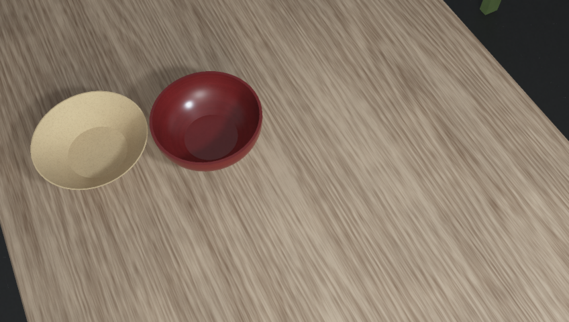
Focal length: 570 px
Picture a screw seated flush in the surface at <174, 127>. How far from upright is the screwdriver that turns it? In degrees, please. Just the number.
39

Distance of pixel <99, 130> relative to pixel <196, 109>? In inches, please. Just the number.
4.7

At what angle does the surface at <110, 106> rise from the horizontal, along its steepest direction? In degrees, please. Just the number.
46

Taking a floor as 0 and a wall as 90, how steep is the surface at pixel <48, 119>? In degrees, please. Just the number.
47

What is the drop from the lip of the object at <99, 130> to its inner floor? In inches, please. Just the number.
1.2

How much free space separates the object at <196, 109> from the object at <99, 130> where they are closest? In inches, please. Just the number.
0.2

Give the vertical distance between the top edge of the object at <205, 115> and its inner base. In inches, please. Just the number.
1.8

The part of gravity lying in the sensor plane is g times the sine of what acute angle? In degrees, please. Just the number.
30

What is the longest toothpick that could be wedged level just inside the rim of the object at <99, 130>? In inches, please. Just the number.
5.1

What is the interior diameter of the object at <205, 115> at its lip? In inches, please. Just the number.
4.8

